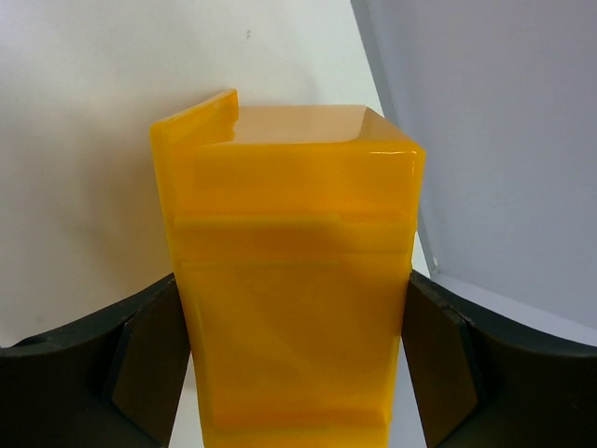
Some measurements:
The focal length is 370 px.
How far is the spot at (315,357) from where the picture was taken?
about 5 inches
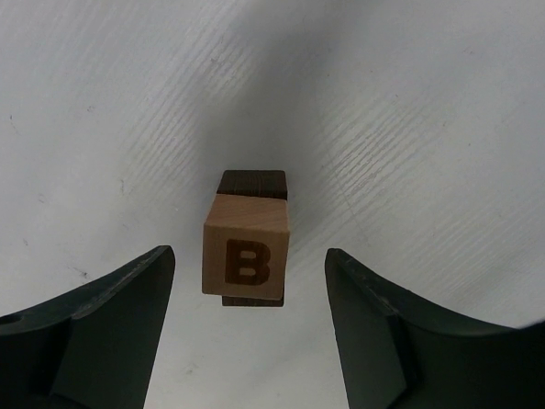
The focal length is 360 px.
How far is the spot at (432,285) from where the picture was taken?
about 8 inches
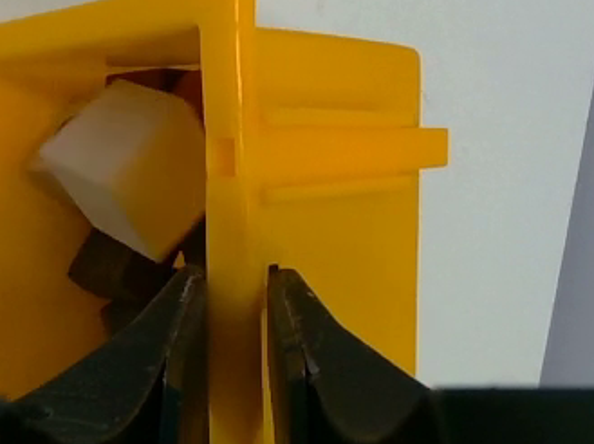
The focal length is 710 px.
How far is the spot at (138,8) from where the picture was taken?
about 6 inches
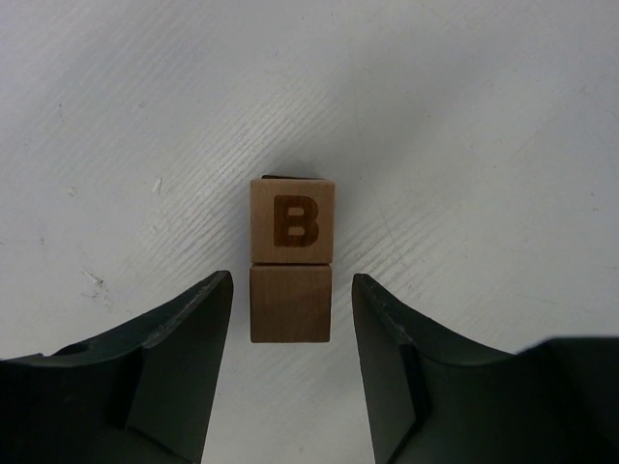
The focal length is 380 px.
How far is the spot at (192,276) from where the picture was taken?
about 8 inches
